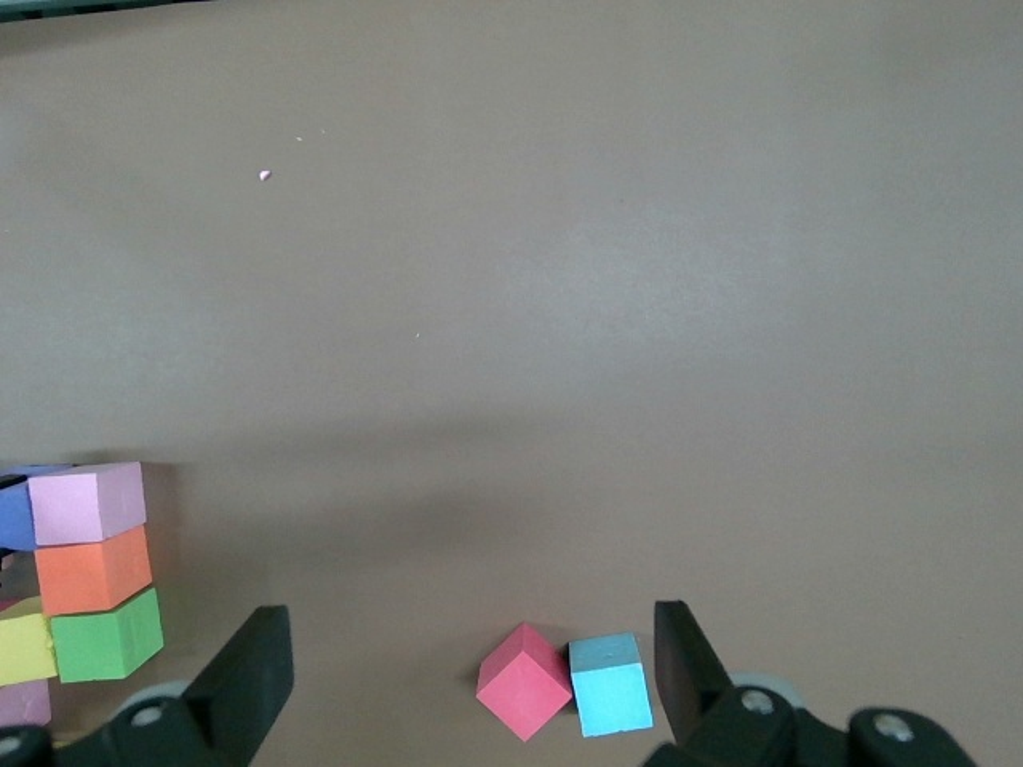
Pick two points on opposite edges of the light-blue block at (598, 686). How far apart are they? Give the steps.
Actual span ≈ 6.2 cm
Edge pixels: (574, 691), (644, 678)
Apparent span = sqrt((644 - 574)^2 + (691 - 678)^2) = 71 px
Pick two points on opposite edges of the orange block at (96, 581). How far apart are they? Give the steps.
Actual span ≈ 5.9 cm
Edge pixels: (88, 543), (102, 609)
Apparent span = sqrt((102 - 88)^2 + (609 - 543)^2) = 67 px
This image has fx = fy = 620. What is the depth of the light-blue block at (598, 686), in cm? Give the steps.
Depth = focal length * actual span / apparent span = 620 * 6.2 / 71 = 54.1 cm
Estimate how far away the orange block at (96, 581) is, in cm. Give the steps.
Depth = focal length * actual span / apparent span = 620 * 5.9 / 67 = 54.6 cm
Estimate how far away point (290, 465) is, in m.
0.578
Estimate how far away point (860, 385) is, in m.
0.551
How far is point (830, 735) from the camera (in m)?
0.103
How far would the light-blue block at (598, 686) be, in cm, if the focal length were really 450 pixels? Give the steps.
Depth = focal length * actual span / apparent span = 450 * 6.2 / 71 = 39.3 cm
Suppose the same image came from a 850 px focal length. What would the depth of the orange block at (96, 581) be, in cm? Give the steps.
Depth = focal length * actual span / apparent span = 850 * 5.9 / 67 = 74.9 cm
